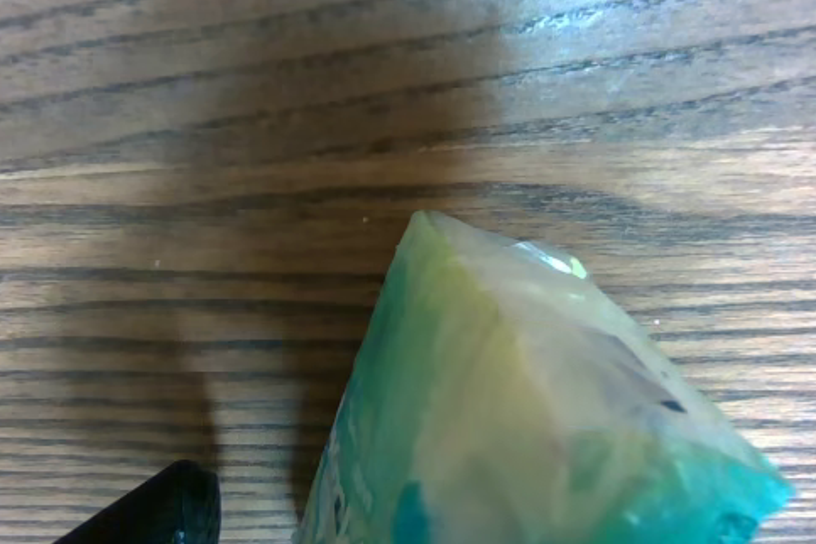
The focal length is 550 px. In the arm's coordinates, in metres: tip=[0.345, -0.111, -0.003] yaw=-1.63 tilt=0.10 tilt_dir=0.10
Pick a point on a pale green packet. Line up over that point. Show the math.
Pale green packet: at (538, 475)
Spot straight below the gripper: (387, 474)
Offset right in the picture ≈ 0.013 m
Offset up in the picture ≈ 0.038 m
Picture right, in the arm's axes = (cos(yaw), sin(yaw)) = (cos(-1.63), sin(-1.63)) = (-0.059, -0.998)
Picture up, in the arm's axes = (-sin(yaw), cos(yaw)) = (0.998, -0.059)
Move = offset right × picture right + offset up × picture up = 0.013 × (-0.059, -0.998) + 0.038 × (0.998, -0.059) = (0.037, -0.015) m
New position = tip + move = (0.345, -0.111) + (0.037, -0.015) = (0.382, -0.126) m
Length of the move = √(0.037² + (-0.015)²) = 0.040 m
Lined up before the move (within 0.02 m)? 0.040 ≥ 0.02, so no
